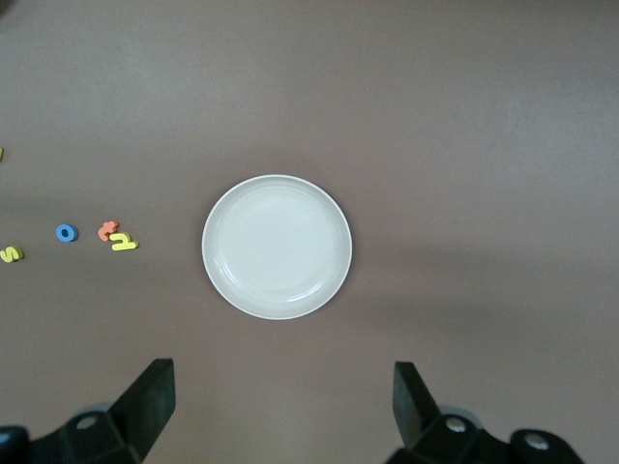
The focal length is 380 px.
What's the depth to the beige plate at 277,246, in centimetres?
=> 51.5
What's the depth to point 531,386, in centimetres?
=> 55.9
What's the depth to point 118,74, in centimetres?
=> 47.8
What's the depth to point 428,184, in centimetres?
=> 50.1
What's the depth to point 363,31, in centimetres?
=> 46.4
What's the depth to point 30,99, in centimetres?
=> 48.6
